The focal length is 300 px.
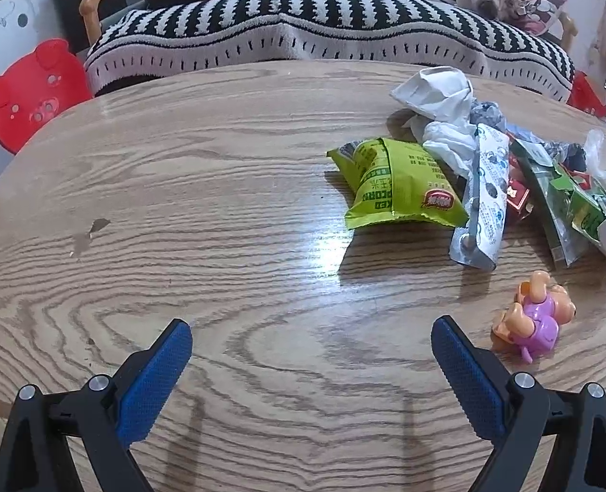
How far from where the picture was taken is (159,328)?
0.152 meters

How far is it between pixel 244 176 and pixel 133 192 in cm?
9.7

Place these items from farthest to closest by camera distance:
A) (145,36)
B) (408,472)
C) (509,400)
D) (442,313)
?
(145,36) → (442,313) → (408,472) → (509,400)

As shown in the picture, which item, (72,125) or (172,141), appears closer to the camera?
(172,141)

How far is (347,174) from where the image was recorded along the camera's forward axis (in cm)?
19.8

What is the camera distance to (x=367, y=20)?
578 mm

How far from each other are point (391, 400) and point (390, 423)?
0.040 feet

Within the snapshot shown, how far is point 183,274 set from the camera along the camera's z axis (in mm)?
172

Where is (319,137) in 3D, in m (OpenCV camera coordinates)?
(0.014, -0.095, 0.246)

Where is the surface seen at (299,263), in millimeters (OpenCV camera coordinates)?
(-2, 10, 176)

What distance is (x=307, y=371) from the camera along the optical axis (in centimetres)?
14.0

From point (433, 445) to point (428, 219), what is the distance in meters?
0.126

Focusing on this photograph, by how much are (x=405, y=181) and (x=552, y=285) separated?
14.3 centimetres

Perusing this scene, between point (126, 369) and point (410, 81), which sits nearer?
point (126, 369)

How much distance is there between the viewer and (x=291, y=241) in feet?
0.607

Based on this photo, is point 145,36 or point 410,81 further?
point 145,36

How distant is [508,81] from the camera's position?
0.657 meters

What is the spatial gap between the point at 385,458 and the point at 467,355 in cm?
7.7

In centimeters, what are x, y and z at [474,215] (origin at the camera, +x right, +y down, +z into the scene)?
(10.1, -1.7, 15.3)

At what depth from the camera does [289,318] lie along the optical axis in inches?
6.17

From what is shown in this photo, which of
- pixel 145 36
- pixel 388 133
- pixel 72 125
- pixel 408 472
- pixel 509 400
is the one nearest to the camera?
pixel 509 400

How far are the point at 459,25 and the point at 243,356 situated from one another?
0.910 meters

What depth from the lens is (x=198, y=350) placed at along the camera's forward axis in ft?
0.478
